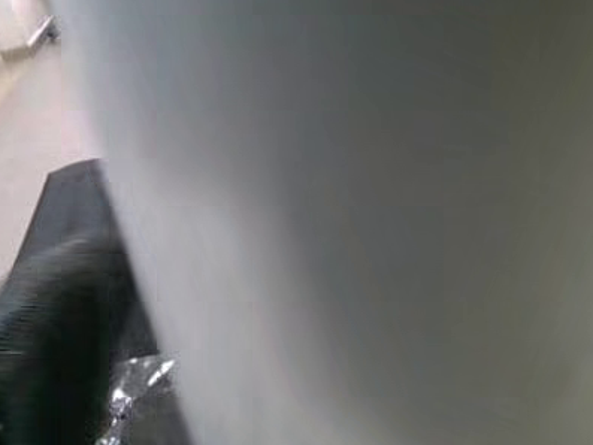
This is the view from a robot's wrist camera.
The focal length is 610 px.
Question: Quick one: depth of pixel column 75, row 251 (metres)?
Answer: 0.078m.

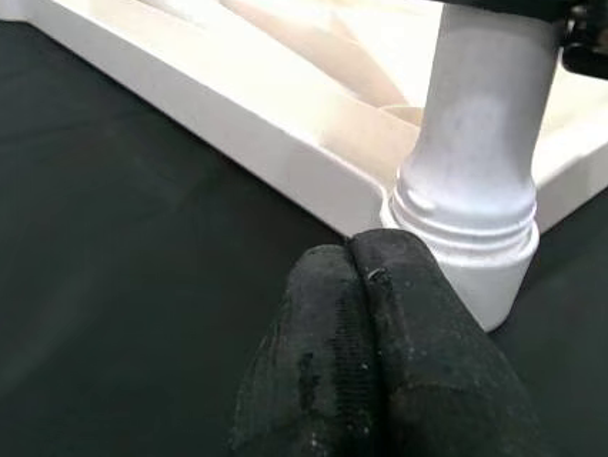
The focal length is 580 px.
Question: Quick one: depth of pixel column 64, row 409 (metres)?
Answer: 0.188m.

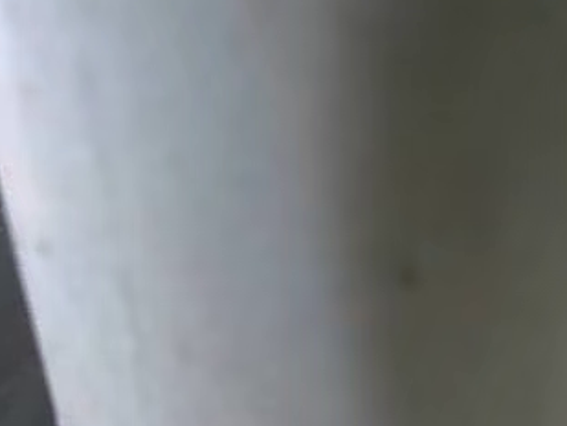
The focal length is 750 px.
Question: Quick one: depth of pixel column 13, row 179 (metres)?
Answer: 0.050m.

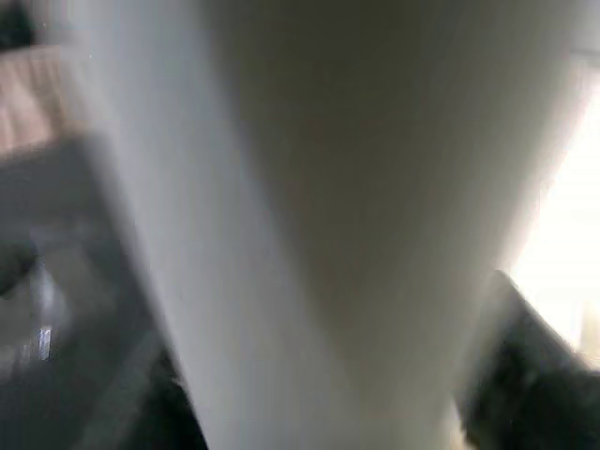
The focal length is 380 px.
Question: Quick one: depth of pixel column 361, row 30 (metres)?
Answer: 0.042m.

